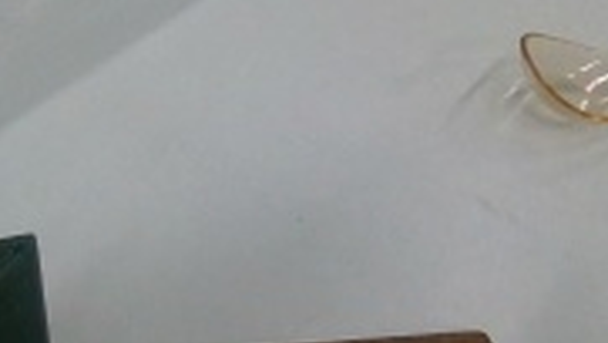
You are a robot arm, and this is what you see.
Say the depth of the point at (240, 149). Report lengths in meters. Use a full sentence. The distance between the lens and the point at (240, 149) is 0.171 metres.
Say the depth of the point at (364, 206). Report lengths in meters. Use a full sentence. The distance between the lens and the point at (364, 206) is 0.162 metres.
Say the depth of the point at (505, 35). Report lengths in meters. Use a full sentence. The distance between the lens and the point at (505, 35) is 0.203 metres.
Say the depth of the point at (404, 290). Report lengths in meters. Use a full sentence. The distance between the lens and the point at (404, 290) is 0.148 metres.
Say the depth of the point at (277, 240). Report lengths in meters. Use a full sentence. The distance between the lens and the point at (277, 240) is 0.155 metres.
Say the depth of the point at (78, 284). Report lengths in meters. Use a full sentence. The distance between the lens and the point at (78, 284) is 0.146 metres.
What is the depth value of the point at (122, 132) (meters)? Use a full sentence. The distance from the camera to the point at (122, 132) is 0.173 metres.
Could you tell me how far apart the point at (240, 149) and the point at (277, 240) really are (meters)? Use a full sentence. The distance from the point at (240, 149) to the point at (277, 240) is 0.027 metres.
